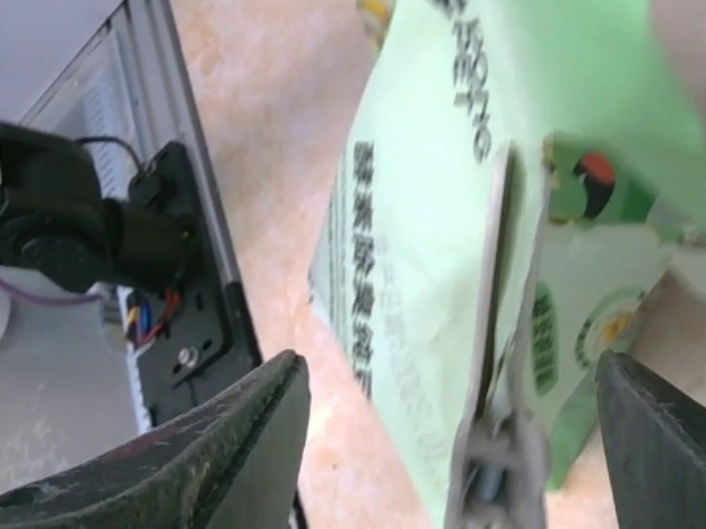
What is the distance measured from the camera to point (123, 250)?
50.7cm

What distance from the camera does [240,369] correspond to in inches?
19.64

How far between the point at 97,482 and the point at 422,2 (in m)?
0.126

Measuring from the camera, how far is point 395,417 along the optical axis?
0.196 m

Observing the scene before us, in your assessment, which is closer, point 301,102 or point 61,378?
point 301,102

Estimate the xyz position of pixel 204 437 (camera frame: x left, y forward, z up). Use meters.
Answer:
(0.020, 0.099, -0.024)

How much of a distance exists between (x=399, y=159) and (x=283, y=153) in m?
0.349

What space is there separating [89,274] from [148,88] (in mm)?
236

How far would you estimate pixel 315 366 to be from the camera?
0.454 m

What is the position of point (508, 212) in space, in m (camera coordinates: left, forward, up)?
(-0.032, 0.141, 0.011)

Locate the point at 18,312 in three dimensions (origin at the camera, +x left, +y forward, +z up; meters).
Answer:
(0.317, 0.729, -0.046)

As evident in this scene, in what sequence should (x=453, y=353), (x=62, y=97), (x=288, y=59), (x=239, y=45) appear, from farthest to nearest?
1. (x=62, y=97)
2. (x=239, y=45)
3. (x=288, y=59)
4. (x=453, y=353)

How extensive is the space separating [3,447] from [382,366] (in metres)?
0.604

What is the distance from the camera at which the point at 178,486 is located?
3.39 inches

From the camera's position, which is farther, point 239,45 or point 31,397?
point 31,397

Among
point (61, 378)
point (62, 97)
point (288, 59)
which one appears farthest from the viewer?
point (62, 97)

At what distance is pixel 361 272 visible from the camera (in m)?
0.199

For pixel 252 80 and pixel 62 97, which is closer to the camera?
pixel 252 80

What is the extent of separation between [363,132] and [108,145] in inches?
21.42

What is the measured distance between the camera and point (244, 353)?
1.638ft

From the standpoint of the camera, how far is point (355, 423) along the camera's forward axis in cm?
42.3

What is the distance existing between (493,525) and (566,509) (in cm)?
17.7

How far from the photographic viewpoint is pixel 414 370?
0.186m
